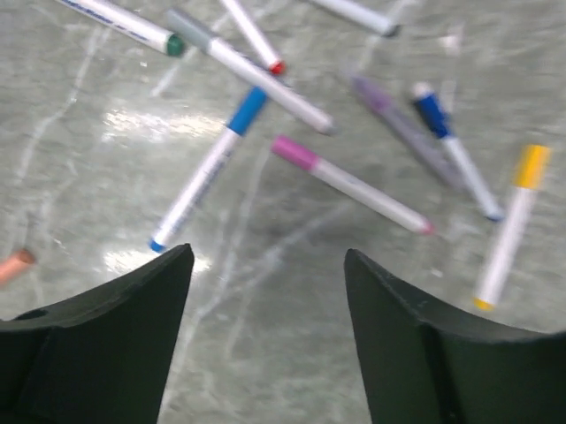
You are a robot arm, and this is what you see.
**Of the two, the point at (40, 359) and the point at (136, 64), which one is farther back?**
point at (136, 64)

**Depth estimate for the point at (24, 138), please. I need it in inches. Digits only.**
8.4

**Distance of the point at (390, 41) relative to the point at (50, 246)? I need it in inches. Digits only.**
10.3

**Between the point at (136, 64) and the point at (466, 134), what's the distance? I need it in inches. Digits only.**
8.8

**What's the camera depth reading for the point at (390, 41)? I need it in inches. Digits only.**
8.8

**how far away is the point at (50, 246) from the camera in this shot
I need it in inches. Digits only.**
8.9

**Checking: how far is the point at (466, 134) from my camera right now? I need it in inches. Digits only.**
9.4

**What's the camera's distance to the point at (192, 235)? I need it in inches. Digits only.**
9.2

